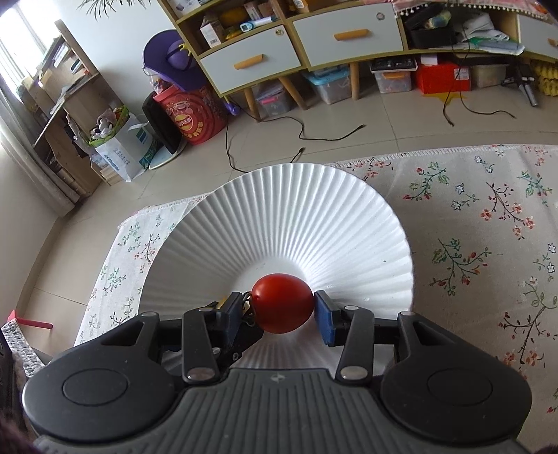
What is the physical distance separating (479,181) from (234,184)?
0.224 metres

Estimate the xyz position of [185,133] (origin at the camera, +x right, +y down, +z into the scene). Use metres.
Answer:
(-0.452, -0.514, 1.162)

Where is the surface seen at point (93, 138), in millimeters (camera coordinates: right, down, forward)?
(-993, -537, 1072)

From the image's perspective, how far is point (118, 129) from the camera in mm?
1145

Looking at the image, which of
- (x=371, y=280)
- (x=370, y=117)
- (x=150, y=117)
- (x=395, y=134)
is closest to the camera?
(x=371, y=280)

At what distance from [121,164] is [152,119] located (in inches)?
16.35

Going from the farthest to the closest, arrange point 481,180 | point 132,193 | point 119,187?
point 119,187
point 132,193
point 481,180

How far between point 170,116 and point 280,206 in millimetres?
1168

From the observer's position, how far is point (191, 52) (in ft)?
2.571

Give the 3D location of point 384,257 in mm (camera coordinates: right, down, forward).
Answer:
(63, 12, 141)

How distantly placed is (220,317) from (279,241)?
118mm

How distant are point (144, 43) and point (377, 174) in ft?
4.594

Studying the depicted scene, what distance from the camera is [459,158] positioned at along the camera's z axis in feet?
0.623

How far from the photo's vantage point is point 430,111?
709mm

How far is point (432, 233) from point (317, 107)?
96.2 cm

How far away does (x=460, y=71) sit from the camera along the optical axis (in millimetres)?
630

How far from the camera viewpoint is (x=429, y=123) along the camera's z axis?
0.683 m

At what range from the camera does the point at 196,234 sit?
0.227 meters

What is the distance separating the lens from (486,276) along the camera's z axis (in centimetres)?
13.6

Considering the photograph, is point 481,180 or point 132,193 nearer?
point 481,180

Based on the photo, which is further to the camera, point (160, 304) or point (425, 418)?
point (160, 304)

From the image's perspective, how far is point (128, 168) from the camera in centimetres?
129.7
